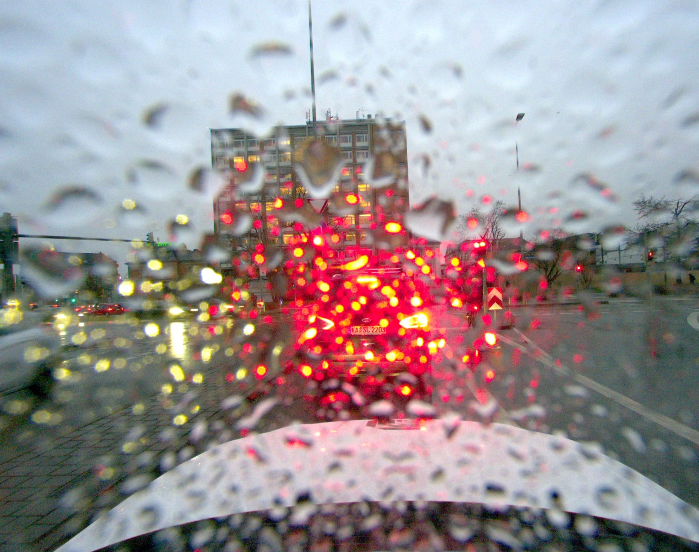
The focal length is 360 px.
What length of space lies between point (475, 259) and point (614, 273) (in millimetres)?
51644

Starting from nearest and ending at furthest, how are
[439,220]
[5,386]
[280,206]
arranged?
[5,386] → [280,206] → [439,220]

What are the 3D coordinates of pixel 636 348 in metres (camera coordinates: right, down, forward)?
(6.45, 1.60, 7.29)

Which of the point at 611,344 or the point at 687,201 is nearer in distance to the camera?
the point at 611,344

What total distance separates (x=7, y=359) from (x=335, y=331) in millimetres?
4569

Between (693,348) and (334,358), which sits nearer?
(334,358)

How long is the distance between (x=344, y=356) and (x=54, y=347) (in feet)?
16.4

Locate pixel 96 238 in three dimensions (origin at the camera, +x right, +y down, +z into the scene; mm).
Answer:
(-15326, -2237, 24176)

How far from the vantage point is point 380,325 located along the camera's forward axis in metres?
4.80

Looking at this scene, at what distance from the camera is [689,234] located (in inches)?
1430

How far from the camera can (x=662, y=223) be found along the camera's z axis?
131 feet

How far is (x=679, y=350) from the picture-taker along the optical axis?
676 cm

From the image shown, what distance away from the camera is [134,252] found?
185ft

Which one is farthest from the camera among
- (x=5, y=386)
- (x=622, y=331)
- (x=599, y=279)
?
(x=599, y=279)

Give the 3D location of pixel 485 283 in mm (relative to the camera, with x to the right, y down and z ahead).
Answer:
(4806, 270, 12043)

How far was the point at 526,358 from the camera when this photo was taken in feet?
36.9

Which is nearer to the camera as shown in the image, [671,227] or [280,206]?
[280,206]

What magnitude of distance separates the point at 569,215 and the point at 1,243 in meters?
26.1

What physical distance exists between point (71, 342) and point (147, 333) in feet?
184

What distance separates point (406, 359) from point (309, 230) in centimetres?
901

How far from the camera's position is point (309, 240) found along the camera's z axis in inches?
514

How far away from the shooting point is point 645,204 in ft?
136

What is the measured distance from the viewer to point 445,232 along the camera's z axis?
1542 cm
